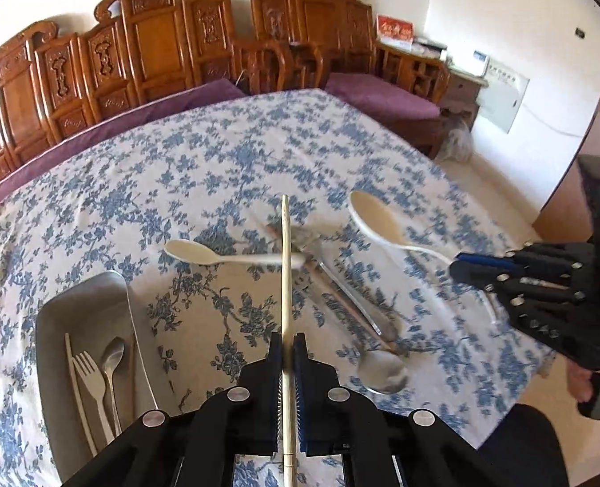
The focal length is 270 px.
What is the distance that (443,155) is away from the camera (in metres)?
1.52

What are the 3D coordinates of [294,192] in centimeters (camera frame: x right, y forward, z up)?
(-0.7, 38.0, 7.3)

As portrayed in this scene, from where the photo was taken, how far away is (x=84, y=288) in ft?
0.68

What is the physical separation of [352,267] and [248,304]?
4.80 inches

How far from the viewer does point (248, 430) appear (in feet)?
0.20

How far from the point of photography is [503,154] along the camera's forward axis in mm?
1344

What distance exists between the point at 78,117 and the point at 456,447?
1.44 meters

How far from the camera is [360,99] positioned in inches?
35.53

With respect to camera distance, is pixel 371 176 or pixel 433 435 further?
pixel 371 176

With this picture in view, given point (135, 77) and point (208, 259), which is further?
point (135, 77)

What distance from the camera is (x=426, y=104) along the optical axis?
3.354ft

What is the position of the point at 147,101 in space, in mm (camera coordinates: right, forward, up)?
(-672, 975, 664)

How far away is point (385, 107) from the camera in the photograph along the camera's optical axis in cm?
92.0

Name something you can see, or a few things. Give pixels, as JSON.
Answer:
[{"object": "pale wooden chopstick", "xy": [285, 282]}]

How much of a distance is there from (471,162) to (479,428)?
1.84 meters

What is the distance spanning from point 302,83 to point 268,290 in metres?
0.87

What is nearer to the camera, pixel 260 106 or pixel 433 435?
pixel 433 435

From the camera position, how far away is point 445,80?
0.98m
